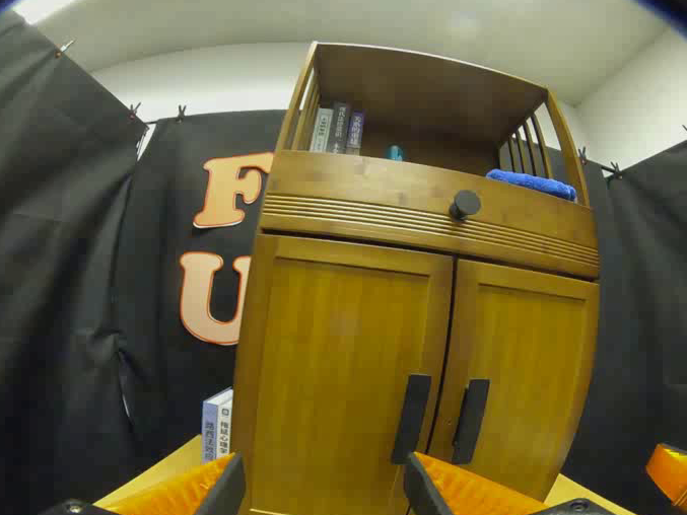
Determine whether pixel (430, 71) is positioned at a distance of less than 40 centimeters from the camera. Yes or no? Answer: No.
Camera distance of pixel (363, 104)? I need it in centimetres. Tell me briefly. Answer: Looks like 82.1 centimeters.
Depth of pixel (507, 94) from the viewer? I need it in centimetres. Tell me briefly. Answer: It's roughly 65.2 centimeters from the lens.
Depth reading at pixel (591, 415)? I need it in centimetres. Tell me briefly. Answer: About 82.2 centimeters.
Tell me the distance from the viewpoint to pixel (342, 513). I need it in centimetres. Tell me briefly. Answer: I'd say 35.2 centimeters.
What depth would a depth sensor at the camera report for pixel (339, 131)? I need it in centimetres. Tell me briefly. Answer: Roughly 69.2 centimeters from the viewpoint.
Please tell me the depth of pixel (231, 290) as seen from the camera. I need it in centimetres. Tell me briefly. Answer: 96.8 centimeters or so.
